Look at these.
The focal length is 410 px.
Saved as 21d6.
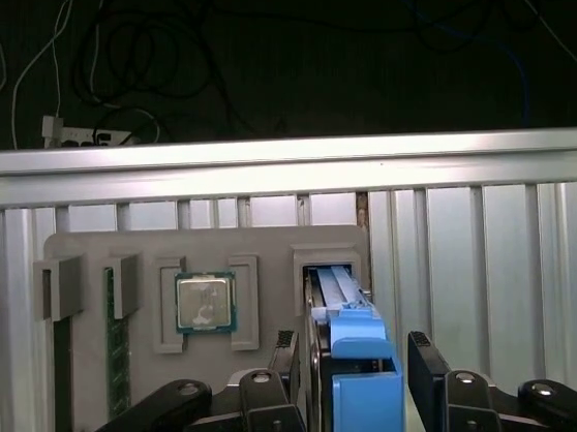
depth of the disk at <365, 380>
11.8 centimeters
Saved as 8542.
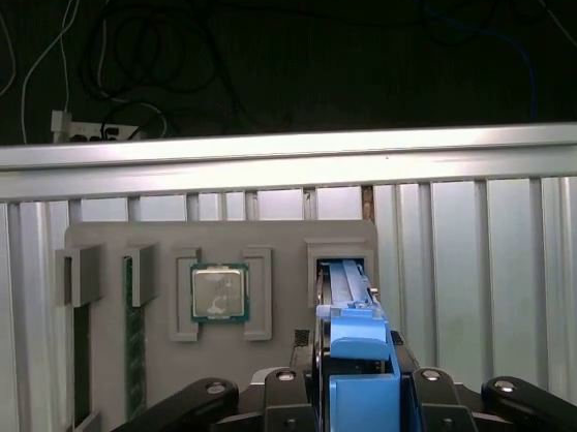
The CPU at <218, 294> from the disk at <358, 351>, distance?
15.7 centimeters
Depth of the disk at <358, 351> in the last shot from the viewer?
12.4 centimeters
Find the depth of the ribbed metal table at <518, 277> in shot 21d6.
28.3 centimeters
